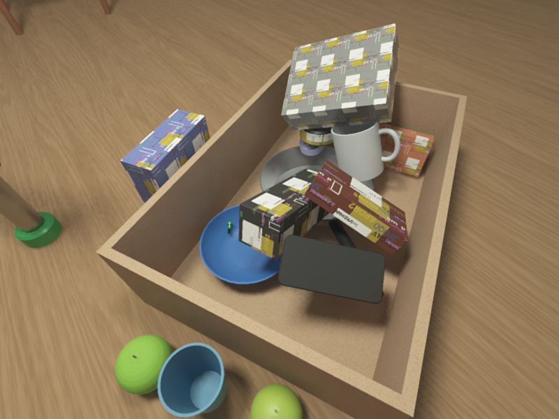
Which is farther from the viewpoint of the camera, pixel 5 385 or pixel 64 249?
pixel 64 249

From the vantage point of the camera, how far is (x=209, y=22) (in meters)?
1.330

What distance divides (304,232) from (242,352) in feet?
0.668

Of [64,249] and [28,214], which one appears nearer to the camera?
[28,214]

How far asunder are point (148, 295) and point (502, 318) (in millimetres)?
570

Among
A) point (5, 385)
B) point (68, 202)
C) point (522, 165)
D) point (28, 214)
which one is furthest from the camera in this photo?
point (522, 165)

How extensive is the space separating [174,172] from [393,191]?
0.467 m

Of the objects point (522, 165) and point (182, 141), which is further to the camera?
point (522, 165)

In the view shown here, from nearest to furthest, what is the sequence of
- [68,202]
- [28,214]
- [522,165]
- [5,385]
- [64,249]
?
1. [5,385]
2. [28,214]
3. [64,249]
4. [68,202]
5. [522,165]

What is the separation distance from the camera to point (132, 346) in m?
0.405

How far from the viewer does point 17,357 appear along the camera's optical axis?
1.511 feet

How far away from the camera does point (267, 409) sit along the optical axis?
1.190ft

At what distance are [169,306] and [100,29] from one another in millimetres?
1420

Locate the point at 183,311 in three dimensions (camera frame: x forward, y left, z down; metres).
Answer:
(0.404, 0.132, 0.139)

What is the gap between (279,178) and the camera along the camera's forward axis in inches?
27.00

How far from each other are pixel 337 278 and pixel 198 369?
0.794 ft

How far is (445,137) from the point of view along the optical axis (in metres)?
0.592

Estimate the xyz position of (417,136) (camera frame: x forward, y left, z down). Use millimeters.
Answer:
(644, -302, -160)

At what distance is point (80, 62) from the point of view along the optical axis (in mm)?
1097

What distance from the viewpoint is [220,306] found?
1.095 ft

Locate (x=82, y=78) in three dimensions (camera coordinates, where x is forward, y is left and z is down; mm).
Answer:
(1020, 684, -454)

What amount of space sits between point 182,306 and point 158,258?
0.132 metres

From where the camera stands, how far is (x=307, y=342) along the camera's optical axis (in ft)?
1.528
